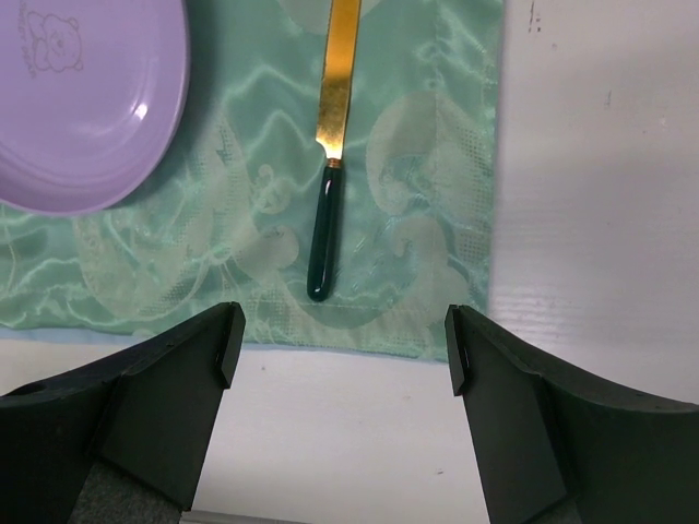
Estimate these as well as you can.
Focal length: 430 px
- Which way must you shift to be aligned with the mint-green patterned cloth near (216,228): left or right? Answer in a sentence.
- With respect to the fingers, the mint-green patterned cloth near (216,228) is located on the left.
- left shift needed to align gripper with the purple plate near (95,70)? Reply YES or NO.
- YES
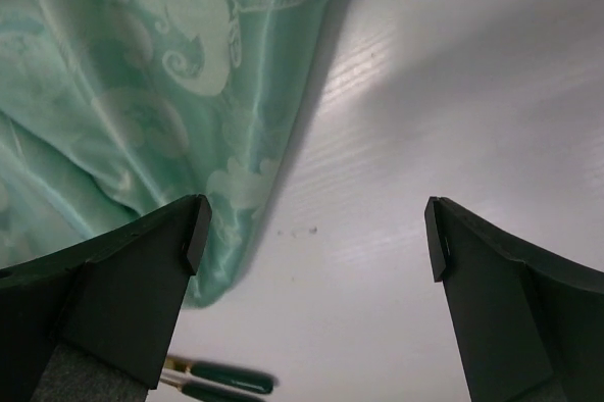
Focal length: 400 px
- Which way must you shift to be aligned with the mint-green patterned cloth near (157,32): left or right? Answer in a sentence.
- With respect to the fingers, the mint-green patterned cloth near (157,32) is located on the left.
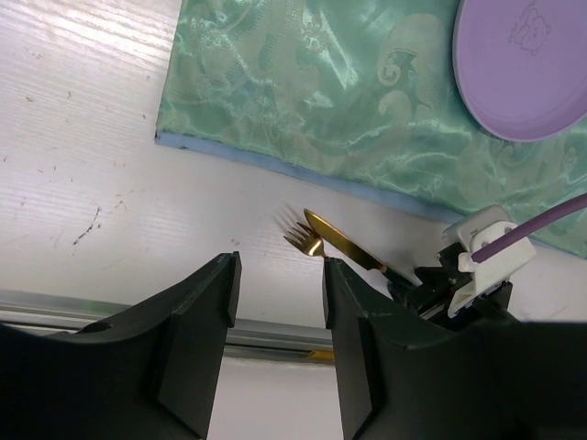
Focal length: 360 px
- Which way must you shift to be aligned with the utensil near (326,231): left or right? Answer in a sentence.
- With respect to the fingers, the utensil near (326,231) is located on the right.
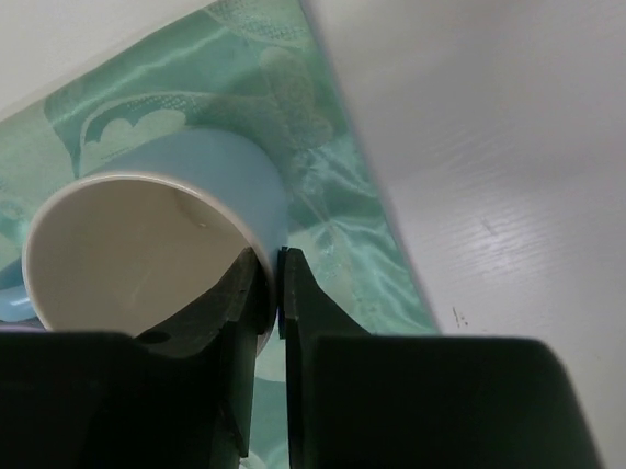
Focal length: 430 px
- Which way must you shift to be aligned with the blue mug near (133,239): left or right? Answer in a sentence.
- With respect to the fingers, the blue mug near (133,239) is located on the left.
